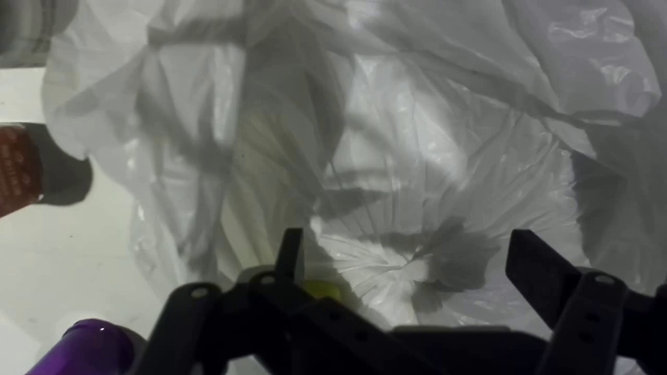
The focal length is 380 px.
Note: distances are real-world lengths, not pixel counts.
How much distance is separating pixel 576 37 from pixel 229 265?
0.665 ft

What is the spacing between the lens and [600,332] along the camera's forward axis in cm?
8.6

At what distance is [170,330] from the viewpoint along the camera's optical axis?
3.64 inches

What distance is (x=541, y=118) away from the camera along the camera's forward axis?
0.18 m

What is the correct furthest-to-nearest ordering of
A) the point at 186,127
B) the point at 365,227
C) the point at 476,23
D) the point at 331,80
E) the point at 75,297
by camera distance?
the point at 75,297 → the point at 365,227 → the point at 331,80 → the point at 476,23 → the point at 186,127

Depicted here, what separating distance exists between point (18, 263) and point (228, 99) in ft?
0.73

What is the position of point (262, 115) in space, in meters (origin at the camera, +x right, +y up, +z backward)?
(-0.037, 0.038, -0.194)

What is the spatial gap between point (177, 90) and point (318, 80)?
0.304 ft

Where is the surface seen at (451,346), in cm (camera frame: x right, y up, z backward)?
(2.7, -3.7, -9.1)

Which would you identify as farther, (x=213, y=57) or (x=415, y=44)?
(x=415, y=44)

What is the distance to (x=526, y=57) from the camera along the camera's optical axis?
0.527 feet

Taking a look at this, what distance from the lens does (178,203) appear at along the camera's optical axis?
100mm

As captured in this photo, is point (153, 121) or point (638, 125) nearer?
point (153, 121)

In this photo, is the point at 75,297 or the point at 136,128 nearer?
the point at 136,128

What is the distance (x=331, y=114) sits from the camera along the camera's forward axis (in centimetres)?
19.0

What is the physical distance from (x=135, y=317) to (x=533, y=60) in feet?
0.86

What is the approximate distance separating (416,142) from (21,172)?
20.1 centimetres

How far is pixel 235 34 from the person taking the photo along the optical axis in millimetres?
104

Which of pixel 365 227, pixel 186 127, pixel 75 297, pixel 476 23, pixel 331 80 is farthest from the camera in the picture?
pixel 75 297

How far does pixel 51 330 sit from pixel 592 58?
33.7cm

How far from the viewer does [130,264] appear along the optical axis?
9.04 inches

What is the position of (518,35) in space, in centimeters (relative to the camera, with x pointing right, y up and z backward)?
(7.6, 6.4, -15.8)

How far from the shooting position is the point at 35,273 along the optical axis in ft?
0.77
